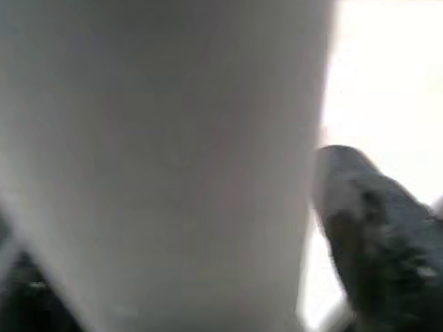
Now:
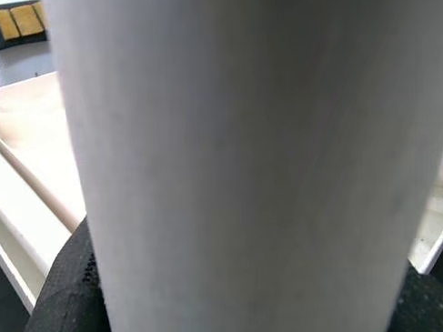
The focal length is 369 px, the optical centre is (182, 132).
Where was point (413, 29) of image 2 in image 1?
out of view
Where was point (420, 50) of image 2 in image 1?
out of view
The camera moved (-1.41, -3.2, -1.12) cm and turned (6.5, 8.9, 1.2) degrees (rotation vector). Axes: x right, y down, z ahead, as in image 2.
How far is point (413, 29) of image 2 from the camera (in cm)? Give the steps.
In image 1: out of view, so can't triangulate
Depth ≈ 4.1 cm
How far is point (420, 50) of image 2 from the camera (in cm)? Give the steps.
In image 1: out of view, so can't triangulate
Depth ≈ 4.2 cm
